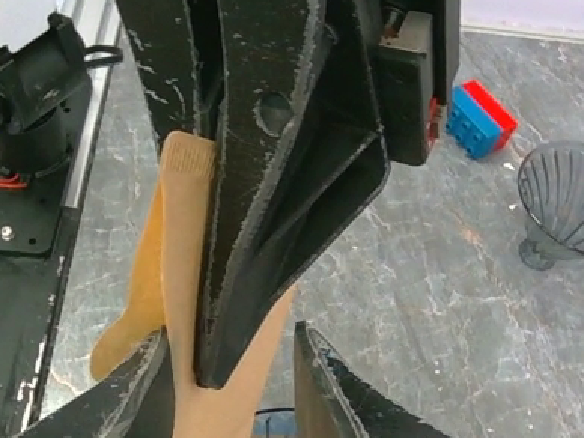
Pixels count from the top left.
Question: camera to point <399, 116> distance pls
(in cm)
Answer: Point <399, 116> sits about 16.5 centimeters away.

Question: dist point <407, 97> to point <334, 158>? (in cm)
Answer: Looks like 2.3 centimeters.

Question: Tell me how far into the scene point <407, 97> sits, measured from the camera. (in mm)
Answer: 157 millimeters from the camera.

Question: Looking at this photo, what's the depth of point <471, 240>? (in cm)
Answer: Around 57.6 centimeters.

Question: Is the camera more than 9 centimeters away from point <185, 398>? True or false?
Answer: true

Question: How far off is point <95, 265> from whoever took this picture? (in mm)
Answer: The camera is 509 millimeters from point <95, 265>.

